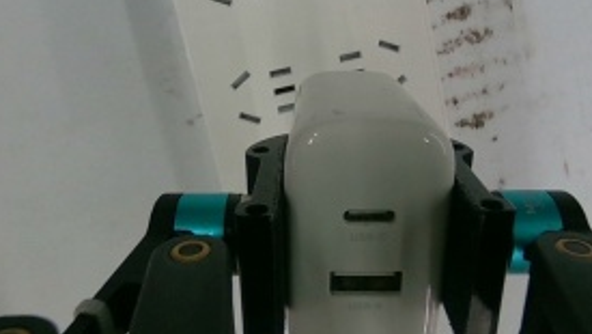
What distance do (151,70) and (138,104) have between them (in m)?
0.01

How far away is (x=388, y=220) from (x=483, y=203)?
1.6 centimetres

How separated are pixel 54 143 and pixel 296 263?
0.15 metres

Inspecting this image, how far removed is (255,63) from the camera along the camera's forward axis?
16.4cm

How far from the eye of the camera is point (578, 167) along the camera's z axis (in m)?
0.20

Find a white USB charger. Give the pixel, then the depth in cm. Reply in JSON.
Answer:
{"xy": [371, 220], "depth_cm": 8.5}

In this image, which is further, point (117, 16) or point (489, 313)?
point (117, 16)

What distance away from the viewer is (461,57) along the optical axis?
19.2 cm

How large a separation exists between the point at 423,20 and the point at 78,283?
0.592 feet

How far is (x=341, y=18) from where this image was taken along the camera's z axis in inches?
6.34

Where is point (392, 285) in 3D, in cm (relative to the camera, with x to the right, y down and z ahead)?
(1.8, 2.2, 8.9)

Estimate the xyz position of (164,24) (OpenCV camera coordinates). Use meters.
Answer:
(-0.053, -0.058, 0.188)

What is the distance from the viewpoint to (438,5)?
0.617 ft

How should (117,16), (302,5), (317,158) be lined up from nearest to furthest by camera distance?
1. (317,158)
2. (302,5)
3. (117,16)

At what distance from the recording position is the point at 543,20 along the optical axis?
0.19 m

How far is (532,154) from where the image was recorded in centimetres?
20.2

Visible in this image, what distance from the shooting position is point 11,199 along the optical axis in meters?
0.20

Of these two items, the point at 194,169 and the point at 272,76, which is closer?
the point at 272,76
